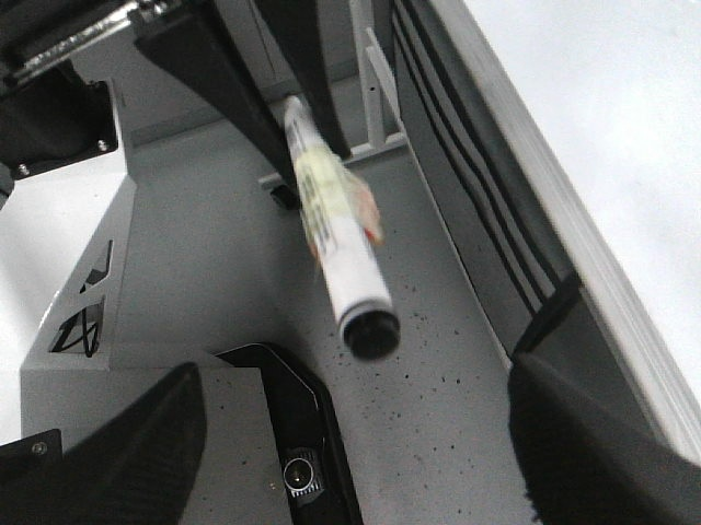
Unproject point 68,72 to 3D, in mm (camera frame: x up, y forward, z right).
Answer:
(138, 417, -221)

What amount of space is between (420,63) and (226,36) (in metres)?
0.43

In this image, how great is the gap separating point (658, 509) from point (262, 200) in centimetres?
126.0

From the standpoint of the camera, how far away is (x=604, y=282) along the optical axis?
27.4 centimetres

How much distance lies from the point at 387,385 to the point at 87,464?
1.03m

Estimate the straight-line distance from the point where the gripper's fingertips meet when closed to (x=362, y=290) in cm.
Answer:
2.8

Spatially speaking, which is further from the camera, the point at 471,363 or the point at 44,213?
the point at 471,363

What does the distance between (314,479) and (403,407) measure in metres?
0.26

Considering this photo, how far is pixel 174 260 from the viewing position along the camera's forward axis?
1.24 metres

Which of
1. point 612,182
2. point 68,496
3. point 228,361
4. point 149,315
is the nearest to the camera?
point 68,496

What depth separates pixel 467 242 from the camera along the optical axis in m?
0.63

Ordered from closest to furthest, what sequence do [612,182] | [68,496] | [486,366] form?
[68,496] → [612,182] → [486,366]

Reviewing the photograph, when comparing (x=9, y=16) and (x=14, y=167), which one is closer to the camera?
(x=9, y=16)

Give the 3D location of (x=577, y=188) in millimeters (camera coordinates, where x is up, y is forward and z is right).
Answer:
(33, 287, 119)

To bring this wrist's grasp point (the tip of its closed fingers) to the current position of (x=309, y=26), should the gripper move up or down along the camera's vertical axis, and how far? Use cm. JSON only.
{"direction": "up", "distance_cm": 10.0}

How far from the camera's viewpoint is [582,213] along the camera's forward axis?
0.934 ft

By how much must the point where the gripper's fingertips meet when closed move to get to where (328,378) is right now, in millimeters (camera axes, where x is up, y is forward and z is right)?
(-229, 976, -55)

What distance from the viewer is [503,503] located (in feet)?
3.15

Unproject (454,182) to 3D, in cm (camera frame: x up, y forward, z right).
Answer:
(7.7, 60.1, 11.1)

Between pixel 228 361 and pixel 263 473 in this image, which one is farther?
pixel 228 361

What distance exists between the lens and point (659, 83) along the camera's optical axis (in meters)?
0.25

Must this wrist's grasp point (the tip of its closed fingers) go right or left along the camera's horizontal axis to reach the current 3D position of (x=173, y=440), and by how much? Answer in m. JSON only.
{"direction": "left", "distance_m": 0.033}

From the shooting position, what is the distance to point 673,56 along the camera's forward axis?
0.25m

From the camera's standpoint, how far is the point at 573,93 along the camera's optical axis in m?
0.29

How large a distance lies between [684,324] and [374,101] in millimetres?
883

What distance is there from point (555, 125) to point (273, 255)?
978 mm

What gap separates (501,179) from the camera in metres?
0.46
